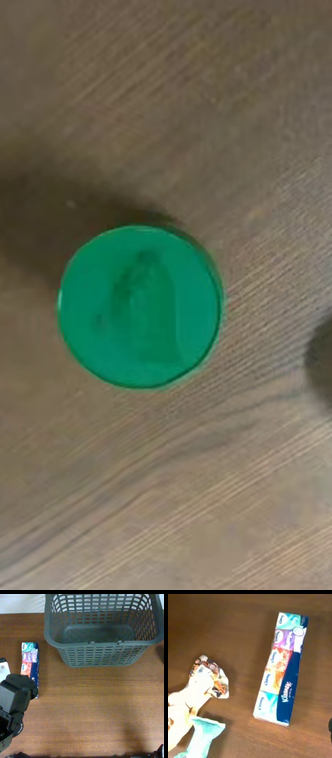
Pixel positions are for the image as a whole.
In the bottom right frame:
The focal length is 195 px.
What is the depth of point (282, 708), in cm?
39.0
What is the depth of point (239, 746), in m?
0.422
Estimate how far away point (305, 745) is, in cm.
39.7
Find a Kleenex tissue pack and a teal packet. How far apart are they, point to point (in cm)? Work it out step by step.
Kleenex tissue pack: pixel (284, 668), depth ≈ 42.7 cm
Teal packet: pixel (204, 737), depth ≈ 42.2 cm
Gap in the image plane ≈ 23.3 cm
Depth gap = 42.7 - 42.2 = 0.5 cm
Distance = √(gap in the image plane² + depth gap²) = √(23.3² + 0.5²) = 23.3 cm
